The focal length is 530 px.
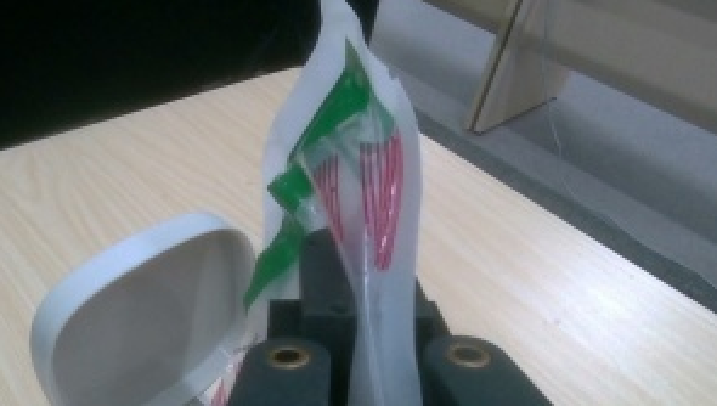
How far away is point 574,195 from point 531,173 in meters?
0.153

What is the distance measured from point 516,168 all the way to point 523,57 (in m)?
0.374

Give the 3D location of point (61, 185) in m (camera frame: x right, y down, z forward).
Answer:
(-0.243, -0.014, 0.409)

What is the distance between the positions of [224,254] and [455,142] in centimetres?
183.0

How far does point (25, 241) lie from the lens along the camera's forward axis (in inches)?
14.08

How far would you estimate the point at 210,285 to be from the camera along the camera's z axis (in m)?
0.171

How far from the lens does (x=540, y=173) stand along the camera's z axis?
1.883 meters

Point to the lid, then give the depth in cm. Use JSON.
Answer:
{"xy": [147, 317], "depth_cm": 15.3}

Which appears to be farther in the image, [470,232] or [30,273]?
[470,232]

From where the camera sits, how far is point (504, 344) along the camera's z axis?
1.233 ft

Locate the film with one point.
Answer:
(365, 185)

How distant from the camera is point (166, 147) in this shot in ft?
1.559

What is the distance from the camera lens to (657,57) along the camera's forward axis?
1541 mm

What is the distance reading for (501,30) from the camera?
1.754 meters

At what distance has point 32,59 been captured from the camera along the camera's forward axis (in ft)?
1.788

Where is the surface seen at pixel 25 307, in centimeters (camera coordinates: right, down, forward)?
(-21.5, 6.7, 31.6)

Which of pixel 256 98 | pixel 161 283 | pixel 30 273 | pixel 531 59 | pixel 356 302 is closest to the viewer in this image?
pixel 356 302

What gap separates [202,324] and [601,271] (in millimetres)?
377

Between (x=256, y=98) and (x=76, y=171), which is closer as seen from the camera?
(x=76, y=171)
